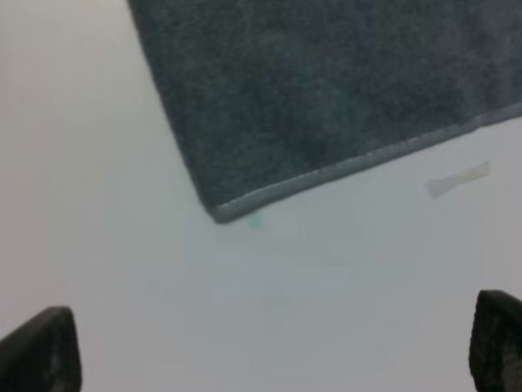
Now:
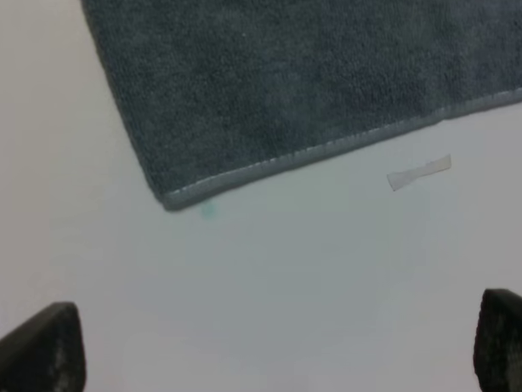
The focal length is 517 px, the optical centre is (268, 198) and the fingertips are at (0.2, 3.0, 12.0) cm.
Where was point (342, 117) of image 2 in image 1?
[381, 128]
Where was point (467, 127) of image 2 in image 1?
[504, 134]
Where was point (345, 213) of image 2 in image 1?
[386, 221]
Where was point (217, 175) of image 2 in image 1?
[263, 188]
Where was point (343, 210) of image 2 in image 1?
[384, 218]
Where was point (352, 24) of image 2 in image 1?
[389, 39]
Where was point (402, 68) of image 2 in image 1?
[439, 78]
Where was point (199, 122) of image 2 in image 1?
[246, 138]
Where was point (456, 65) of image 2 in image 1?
[491, 73]
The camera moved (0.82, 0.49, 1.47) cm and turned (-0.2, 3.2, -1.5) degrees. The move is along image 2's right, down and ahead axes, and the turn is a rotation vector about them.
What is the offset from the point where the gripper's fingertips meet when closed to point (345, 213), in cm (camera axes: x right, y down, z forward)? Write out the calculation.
Same point in image 1: (386, 221)
Lens distortion: small
Without the rotation = (386, 221) rotated by (0.2, -3.2, 1.5) degrees = (355, 222)
Parallax in x = 355 - 345 = 10 px
Pixels from centre = 355 - 268 = 87 px
Depth = (focal length * move right - pixels from centre * move ahead) / parallax = (517 * 0.82 - 87 * 1.47) / 10 = (423.94 - 127.89) / 10 = 296.05 / 10 = 29.6 cm
Right of the camera = (x - centre x) * depth / focal length = (345 - 268) * 29.6 / 517 = 4.4 cm
Down from the camera = (y - centre y) * depth / focal length = (213 - 198) * 29.6 / 517 = 0.9 cm
From the fingertips = (right, down, depth) - fingertips = (4.4, 0.9, 29.6) - (0.2, 3.0, 12.0) = (4.2, -2.1, 17.6) cm
Would closing now pinch that exact spot? no
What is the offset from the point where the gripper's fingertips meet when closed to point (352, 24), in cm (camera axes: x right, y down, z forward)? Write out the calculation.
Same point in image 1: (389, 39)
Lens distortion: small
Without the rotation = (389, 39) rotated by (0.2, -3.2, 1.5) degrees = (363, 42)
Parallax in y = 42 - 24 = 18 px
Pixels from centre = 42 - 198 = -156 px
Depth = (focal length * move down - pixels from centre * move ahead) / parallax = (517 * 0.49 - (-156) * 1.47) / 18 = (253.33 - (-229.32)) / 18 = 482.65 / 18 = 26.8 cm
Right of the camera = (x - centre x) * depth / focal length = (352 - 268) * 26.8 / 517 = 4.4 cm
Down from the camera = (y - centre y) * depth / focal length = (24 - 198) * 26.8 / 517 = -9.0 cm
From the fingertips = (right, down, depth) - fingertips = (4.4, -9.0, 26.8) - (0.2, 3.0, 12.0) = (4.2, -12.0, 14.8) cm
Would closing now pinch that exact spot? no
